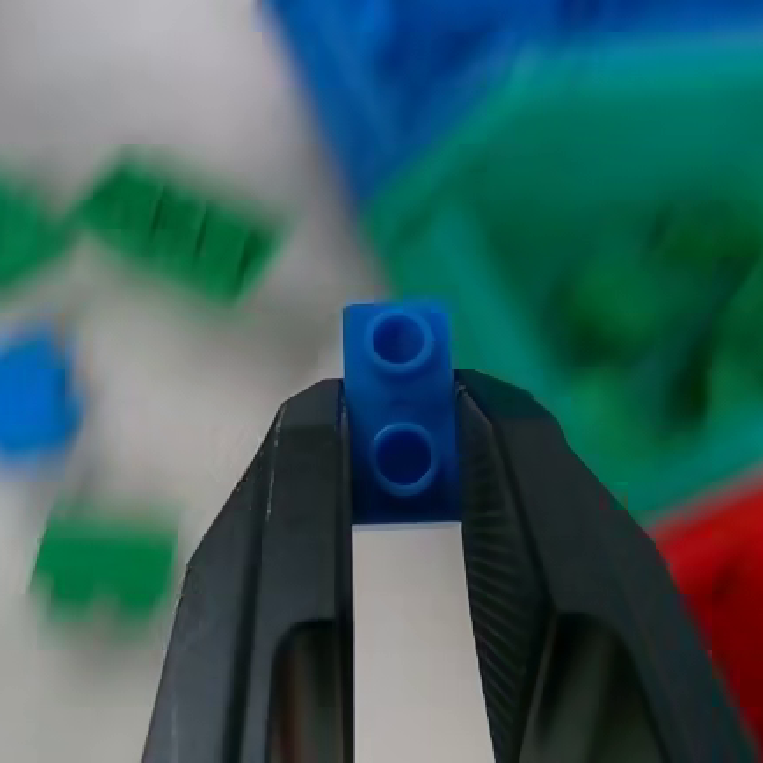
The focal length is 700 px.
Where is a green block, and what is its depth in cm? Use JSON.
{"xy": [181, 227], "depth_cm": 22.3}
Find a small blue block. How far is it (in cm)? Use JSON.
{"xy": [399, 398], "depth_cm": 9.3}
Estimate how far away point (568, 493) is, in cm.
6.7
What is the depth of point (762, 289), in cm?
25.1
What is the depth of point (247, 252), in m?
0.222
